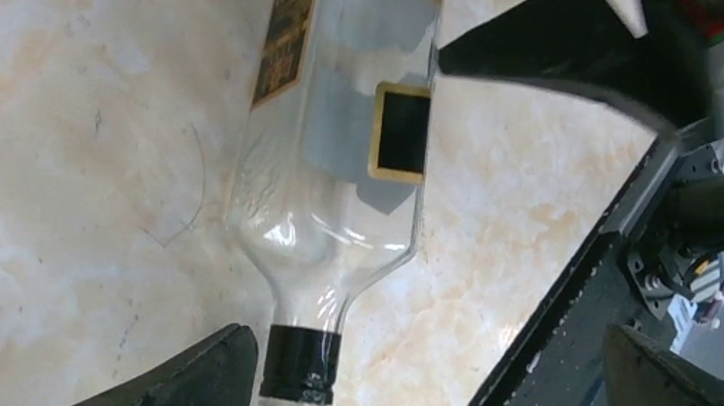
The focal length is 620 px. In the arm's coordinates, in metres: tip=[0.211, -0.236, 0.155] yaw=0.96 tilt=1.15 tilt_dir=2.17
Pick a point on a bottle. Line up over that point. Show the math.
Bottle: pixel (329, 173)
Spot straight below the gripper: (208, 344)
Gap right in the picture: about 0.022 m
Gap up in the picture: about 0.066 m
Picture right, in the arm's axes = (cos(yaw), sin(yaw)) = (cos(0.96), sin(0.96)) = (0.574, 0.819)
Picture up, in the arm's axes = (-sin(yaw), cos(yaw)) = (-0.819, 0.574)
Move = gap right * picture right + gap up * picture up = 0.022 * (0.574, 0.819) + 0.066 * (-0.819, 0.574) = (-0.041, 0.056) m
New position = tip + move = (0.211, -0.236) + (-0.041, 0.056) = (0.170, -0.180) m
Distance to move = sqrt((-0.041)^2 + 0.056^2) = 0.069 m
Lined up to begin with (within 0.02 m)? 0.069 >= 0.02, so no
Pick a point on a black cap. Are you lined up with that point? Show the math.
Black cap: pixel (304, 350)
Spot straight below the gripper: (208, 344)
Gap right in the picture: about 0.022 m
Gap up in the picture: about -0.002 m
Picture right, in the arm's axes = (cos(yaw), sin(yaw)) = (cos(0.96), sin(0.96)) = (0.574, 0.819)
Picture up, in the arm's axes = (-sin(yaw), cos(yaw)) = (-0.819, 0.574)
Move = gap right * picture right + gap up * picture up = 0.022 * (0.574, 0.819) + (-0.002) * (-0.819, 0.574) = (0.014, 0.017) m
New position = tip + move = (0.211, -0.236) + (0.014, 0.017) = (0.225, -0.219) m
Distance to move = sqrt(0.014^2 + 0.017^2) = 0.022 m
Lined up (within 0.02 m)? 0.022 >= 0.02, so no
